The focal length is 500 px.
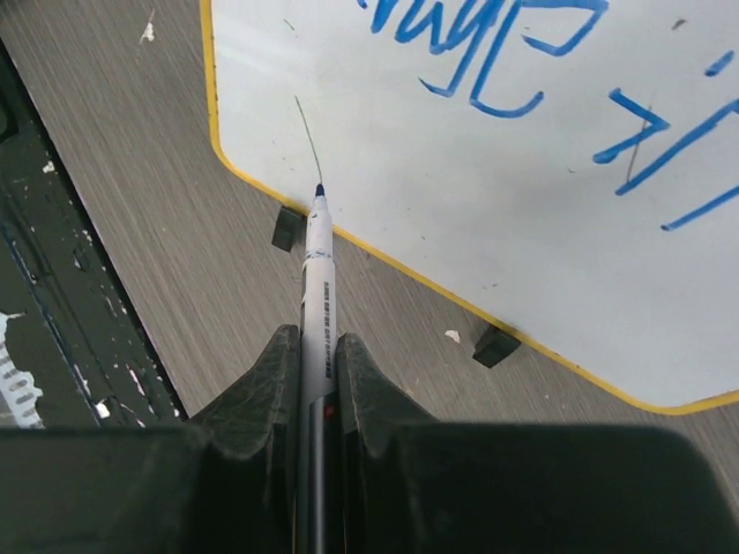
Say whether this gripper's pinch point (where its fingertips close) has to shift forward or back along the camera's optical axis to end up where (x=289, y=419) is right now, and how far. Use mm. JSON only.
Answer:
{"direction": "back", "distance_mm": 61}

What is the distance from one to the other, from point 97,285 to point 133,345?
5.0 cm

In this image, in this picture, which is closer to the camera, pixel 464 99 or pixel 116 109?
pixel 464 99

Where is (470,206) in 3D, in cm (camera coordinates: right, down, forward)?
(4.5, -3.2, 23.0)

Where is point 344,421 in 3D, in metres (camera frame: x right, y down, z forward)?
(-0.005, 0.028, 0.094)

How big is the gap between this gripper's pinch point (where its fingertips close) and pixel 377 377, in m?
0.046

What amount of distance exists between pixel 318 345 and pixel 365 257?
196 mm

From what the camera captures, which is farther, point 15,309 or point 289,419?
point 15,309

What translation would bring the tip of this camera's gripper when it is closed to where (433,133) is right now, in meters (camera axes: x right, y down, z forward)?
(0.041, -0.079, 0.061)

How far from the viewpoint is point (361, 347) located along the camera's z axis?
127 mm

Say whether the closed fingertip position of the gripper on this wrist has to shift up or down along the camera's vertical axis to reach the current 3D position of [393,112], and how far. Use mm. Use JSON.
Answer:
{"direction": "up", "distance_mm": 89}

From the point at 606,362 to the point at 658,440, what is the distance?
256 mm

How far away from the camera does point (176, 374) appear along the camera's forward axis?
34.3cm

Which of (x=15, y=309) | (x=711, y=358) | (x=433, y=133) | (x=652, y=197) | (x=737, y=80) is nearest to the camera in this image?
(x=737, y=80)

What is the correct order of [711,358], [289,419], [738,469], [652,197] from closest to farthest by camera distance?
1. [289,419]
2. [652,197]
3. [711,358]
4. [738,469]

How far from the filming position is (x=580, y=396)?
0.315 metres

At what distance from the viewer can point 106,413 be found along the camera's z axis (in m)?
0.351

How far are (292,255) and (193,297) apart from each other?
0.077 metres

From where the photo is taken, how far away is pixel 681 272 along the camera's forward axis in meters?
0.204

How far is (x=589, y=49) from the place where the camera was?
157mm

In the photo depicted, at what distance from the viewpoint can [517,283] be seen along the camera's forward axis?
0.256 metres

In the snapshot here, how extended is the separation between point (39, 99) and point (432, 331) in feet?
1.033

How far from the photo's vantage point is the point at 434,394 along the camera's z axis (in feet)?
1.066

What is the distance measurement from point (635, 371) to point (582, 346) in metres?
0.027

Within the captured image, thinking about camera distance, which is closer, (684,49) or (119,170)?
(684,49)

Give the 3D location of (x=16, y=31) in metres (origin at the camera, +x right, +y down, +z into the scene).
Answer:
(-0.246, -0.172, 0.329)

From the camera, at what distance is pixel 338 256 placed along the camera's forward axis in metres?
0.322
